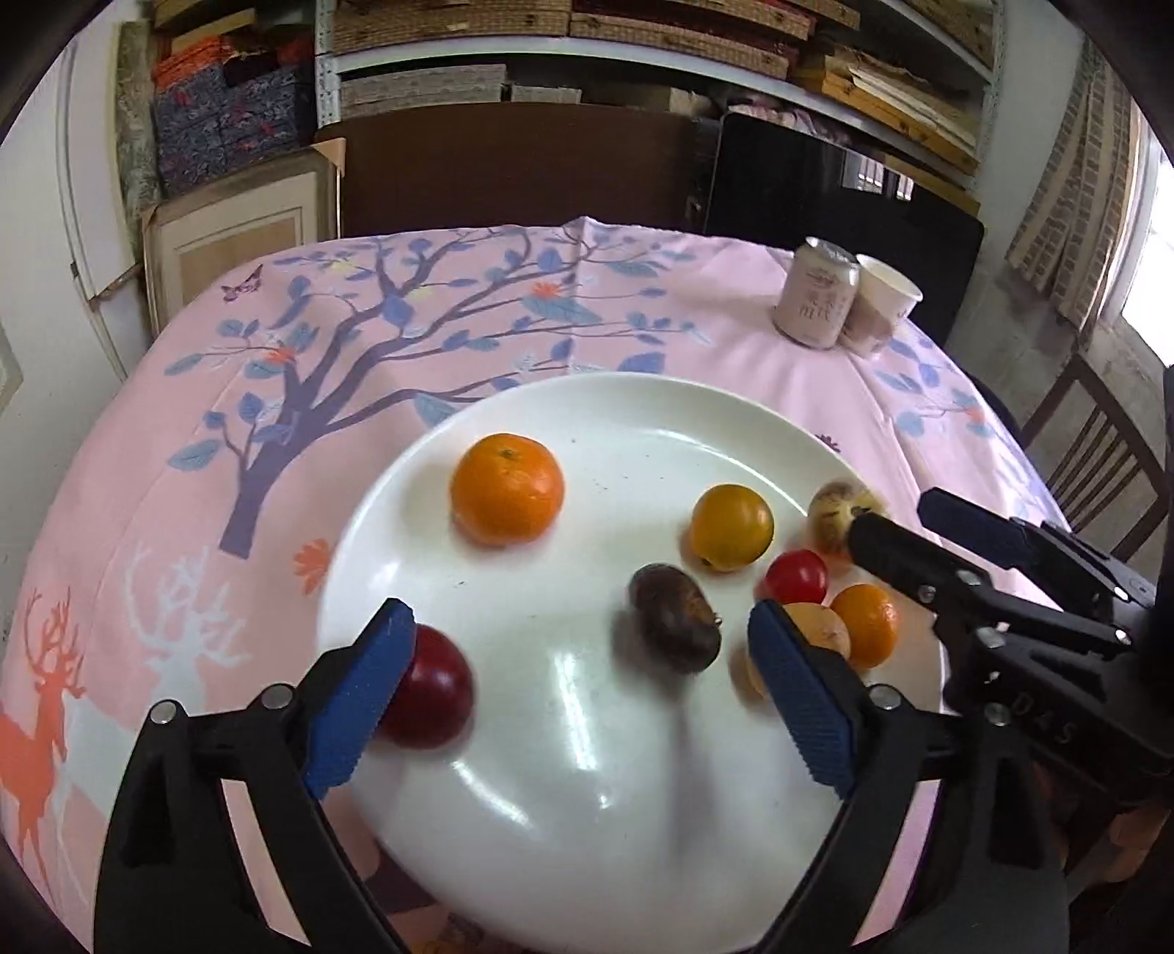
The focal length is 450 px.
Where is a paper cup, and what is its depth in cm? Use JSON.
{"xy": [886, 296], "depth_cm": 30.5}
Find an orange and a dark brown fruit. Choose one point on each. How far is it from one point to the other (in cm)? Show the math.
Orange: at (507, 481), depth ~ 17.0 cm
Dark brown fruit: at (679, 624), depth ~ 14.1 cm
Gap across the image ~ 7.6 cm
Depth gap = 17.0 - 14.1 = 2.9 cm
Straight-line distance = sqrt(gap across the image**2 + depth gap**2) = sqrt(7.6**2 + 2.9**2) = 8.1 cm
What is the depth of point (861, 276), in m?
0.315
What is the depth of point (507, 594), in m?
0.180
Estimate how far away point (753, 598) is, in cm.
18.8
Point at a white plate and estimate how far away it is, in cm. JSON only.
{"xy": [601, 813], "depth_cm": 12.7}
